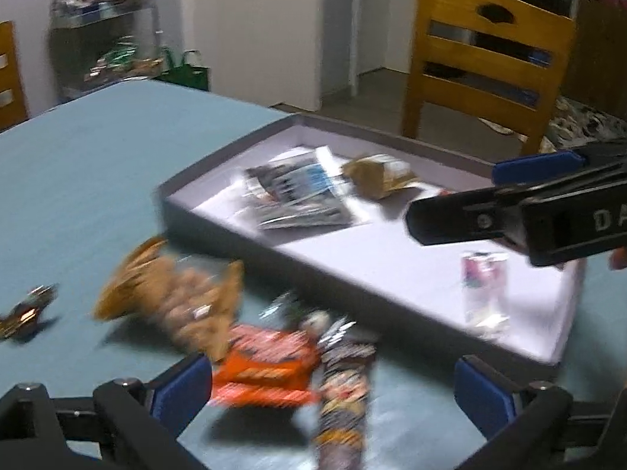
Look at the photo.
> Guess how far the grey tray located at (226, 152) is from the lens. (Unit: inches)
15.7 inches
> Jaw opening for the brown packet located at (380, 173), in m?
0.053 meters
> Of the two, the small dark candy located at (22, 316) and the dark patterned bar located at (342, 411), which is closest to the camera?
the dark patterned bar
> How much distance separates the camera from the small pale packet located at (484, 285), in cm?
31.4 centimeters
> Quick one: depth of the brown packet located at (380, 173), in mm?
377 millimeters
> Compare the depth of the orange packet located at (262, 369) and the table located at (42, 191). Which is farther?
the table
